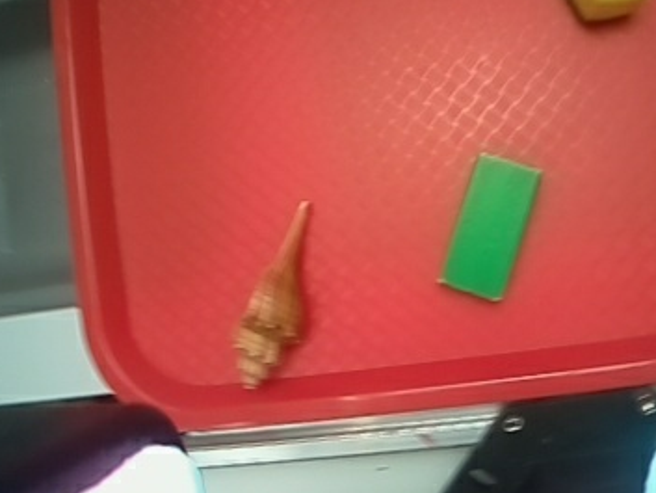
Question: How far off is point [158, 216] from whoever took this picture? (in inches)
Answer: 13 in.

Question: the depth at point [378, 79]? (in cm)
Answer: 29 cm.

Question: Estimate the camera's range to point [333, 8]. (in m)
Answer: 0.30 m.

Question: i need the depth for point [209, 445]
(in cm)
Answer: 31 cm.

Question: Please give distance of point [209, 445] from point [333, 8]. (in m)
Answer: 0.22 m.

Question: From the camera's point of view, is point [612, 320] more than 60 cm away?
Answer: Nope.

